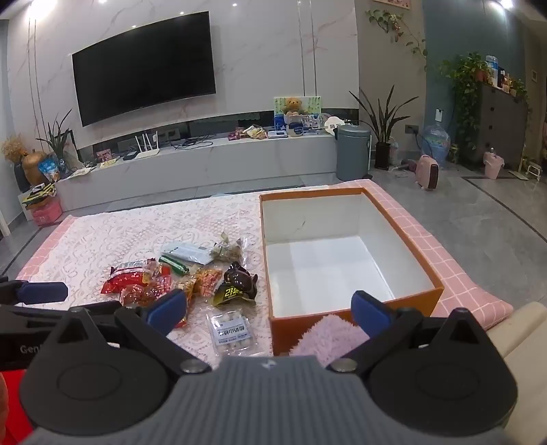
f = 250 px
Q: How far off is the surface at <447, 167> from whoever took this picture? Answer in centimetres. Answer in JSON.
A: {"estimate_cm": 201.3}
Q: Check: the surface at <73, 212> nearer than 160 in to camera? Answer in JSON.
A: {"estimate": true}
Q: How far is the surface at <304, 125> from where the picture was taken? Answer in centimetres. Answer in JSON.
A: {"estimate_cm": 183.7}
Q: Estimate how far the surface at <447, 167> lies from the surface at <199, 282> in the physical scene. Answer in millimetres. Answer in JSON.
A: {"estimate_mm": 2521}
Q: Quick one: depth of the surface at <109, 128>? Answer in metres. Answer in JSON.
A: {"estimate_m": 1.726}
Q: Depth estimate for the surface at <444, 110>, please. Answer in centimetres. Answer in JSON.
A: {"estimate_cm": 191.9}
